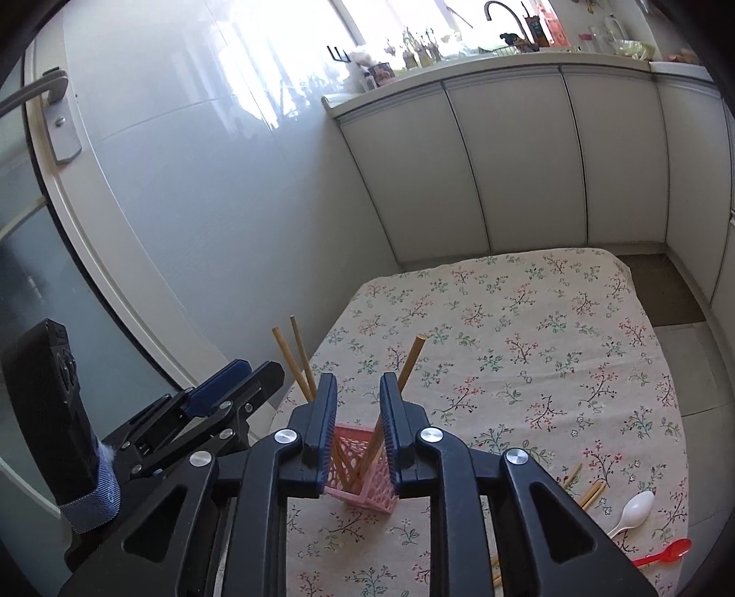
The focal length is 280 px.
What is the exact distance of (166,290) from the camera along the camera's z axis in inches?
11.76

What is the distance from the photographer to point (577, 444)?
0.22 metres

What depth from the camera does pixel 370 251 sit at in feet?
3.31

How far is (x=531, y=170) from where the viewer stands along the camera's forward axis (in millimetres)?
714

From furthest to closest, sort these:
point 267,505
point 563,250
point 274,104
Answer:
point 274,104, point 563,250, point 267,505

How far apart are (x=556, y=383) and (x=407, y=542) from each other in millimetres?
273

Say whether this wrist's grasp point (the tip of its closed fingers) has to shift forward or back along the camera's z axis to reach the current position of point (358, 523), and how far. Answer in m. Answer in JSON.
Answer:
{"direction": "forward", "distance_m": 0.137}

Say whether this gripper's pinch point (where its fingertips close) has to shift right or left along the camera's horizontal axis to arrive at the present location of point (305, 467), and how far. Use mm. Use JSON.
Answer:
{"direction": "left", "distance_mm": 17}

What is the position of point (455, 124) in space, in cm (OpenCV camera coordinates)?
(31.0, -59.4, 71.9)

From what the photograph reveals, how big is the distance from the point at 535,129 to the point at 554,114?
0.312ft

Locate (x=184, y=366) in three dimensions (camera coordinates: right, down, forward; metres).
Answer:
(-0.227, 0.074, 0.313)

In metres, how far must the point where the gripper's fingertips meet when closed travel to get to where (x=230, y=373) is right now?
0.10

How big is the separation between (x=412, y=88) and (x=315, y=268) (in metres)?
0.67

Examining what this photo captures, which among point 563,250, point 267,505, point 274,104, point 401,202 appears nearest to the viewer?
point 267,505

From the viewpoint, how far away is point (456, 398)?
0.36 meters

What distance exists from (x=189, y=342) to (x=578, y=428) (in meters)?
0.50

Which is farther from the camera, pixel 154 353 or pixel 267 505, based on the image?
pixel 154 353

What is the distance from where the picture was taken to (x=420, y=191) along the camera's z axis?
0.94 m

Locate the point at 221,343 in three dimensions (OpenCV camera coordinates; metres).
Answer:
(-0.267, 0.065, 0.500)

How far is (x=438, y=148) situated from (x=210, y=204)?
726 mm

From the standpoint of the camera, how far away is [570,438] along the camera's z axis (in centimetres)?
23.4

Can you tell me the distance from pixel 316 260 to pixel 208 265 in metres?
0.33

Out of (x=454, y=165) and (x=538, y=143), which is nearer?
(x=538, y=143)

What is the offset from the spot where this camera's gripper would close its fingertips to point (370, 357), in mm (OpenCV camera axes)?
(20, 46, 358)

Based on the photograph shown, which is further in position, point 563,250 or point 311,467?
point 563,250

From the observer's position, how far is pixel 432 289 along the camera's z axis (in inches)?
21.98

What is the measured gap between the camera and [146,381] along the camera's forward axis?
0.28 meters
